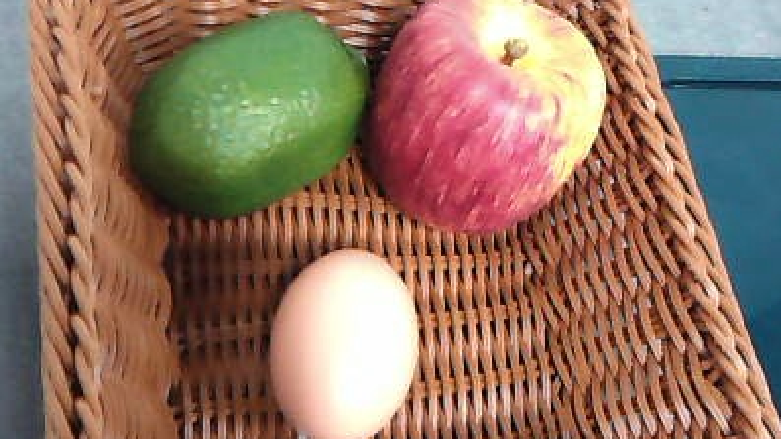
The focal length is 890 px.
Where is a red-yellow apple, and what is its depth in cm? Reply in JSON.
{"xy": [488, 97], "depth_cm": 25.7}
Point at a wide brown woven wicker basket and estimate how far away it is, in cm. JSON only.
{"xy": [585, 341], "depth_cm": 29.6}
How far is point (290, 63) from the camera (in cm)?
26.2
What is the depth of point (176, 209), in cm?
29.2
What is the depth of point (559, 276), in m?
0.31
